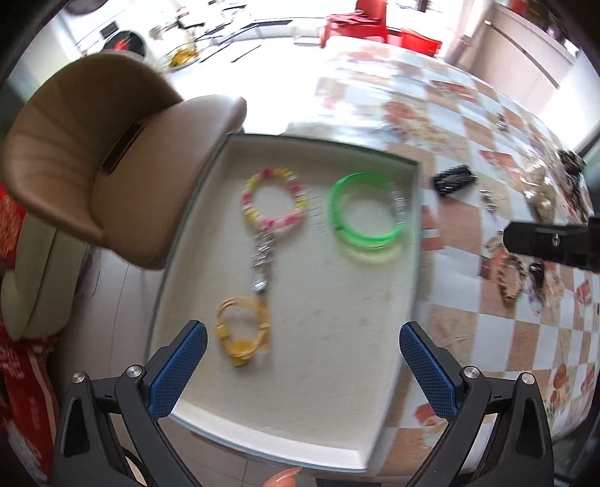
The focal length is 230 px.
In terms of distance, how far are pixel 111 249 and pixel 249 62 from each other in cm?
163.4

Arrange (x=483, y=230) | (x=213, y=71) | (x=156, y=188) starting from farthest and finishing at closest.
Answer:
1. (x=213, y=71)
2. (x=156, y=188)
3. (x=483, y=230)

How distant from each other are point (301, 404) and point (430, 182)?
0.885 feet

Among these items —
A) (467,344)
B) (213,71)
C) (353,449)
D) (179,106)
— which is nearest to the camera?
(353,449)

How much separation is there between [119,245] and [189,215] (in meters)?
0.33

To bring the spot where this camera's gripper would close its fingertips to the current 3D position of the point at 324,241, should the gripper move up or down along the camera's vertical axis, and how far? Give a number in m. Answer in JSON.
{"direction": "up", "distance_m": 0.049}

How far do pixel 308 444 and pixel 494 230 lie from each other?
0.31 meters

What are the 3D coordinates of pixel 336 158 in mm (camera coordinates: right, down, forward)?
(35, -102, 225)

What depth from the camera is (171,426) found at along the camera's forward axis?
2.100 ft

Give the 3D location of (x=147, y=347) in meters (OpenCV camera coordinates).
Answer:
(-0.140, 0.082, 0.163)

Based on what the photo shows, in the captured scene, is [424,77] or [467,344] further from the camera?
[424,77]

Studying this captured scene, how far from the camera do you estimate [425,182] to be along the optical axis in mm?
233

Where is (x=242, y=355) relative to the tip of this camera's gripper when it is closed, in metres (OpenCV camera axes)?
(-0.051, 0.050, 0.049)

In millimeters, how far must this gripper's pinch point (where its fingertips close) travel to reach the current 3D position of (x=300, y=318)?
66

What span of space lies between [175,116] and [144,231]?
0.34m

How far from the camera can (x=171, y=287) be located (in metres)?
0.19

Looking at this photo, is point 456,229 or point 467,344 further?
point 456,229

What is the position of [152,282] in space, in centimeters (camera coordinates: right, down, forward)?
(-62.4, 11.0, 81.0)

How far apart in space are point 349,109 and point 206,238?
0.25 m

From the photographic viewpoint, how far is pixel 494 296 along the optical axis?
7.50 inches

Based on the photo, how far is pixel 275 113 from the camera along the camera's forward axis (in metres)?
1.02

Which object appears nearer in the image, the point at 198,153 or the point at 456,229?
the point at 456,229

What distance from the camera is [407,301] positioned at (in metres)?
0.17

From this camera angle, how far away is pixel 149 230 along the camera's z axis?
371 mm

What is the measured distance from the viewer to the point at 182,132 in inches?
17.30

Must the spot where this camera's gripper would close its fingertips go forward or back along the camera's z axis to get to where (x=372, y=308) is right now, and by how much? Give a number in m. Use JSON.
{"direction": "forward", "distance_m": 0.062}

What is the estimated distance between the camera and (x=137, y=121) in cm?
48.2
